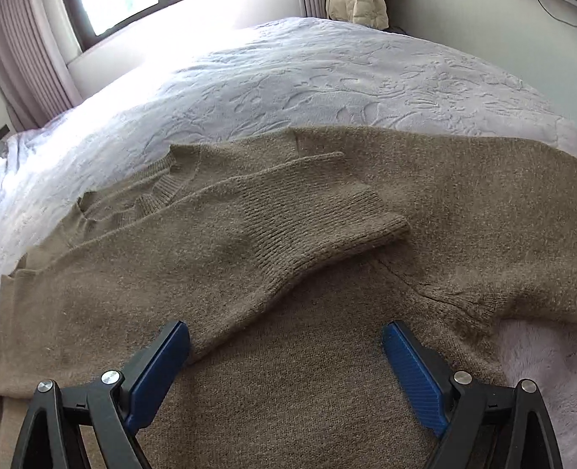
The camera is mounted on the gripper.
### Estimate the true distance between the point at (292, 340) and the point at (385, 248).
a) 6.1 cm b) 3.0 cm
a

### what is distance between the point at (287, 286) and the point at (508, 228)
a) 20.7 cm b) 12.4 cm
b

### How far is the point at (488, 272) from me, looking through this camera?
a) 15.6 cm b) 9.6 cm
b

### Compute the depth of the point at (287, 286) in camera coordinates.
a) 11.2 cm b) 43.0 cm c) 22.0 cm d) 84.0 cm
a

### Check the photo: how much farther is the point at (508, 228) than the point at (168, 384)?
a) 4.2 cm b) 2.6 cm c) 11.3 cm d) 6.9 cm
b

